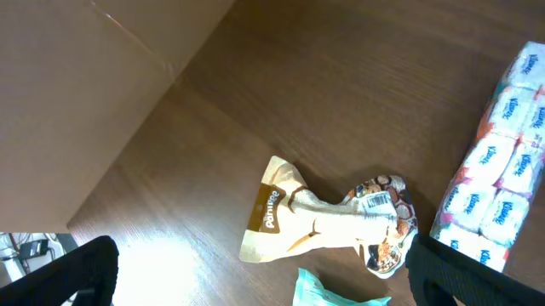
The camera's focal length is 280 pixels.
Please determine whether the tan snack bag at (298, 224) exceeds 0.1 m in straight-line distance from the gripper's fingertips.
Yes.
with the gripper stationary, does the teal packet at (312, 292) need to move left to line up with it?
Yes.
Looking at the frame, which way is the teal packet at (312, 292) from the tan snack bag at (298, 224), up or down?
Down.
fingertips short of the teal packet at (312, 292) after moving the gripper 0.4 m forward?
No.
